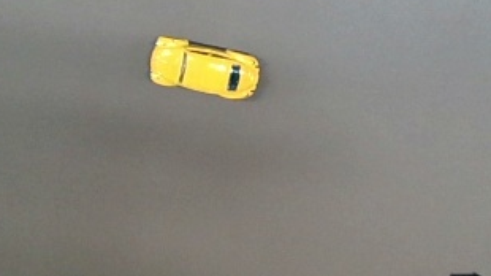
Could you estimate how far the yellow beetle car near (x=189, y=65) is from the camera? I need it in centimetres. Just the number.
57.8
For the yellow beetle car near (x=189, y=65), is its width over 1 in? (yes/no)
Yes
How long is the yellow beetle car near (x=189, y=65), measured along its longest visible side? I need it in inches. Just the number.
4.1
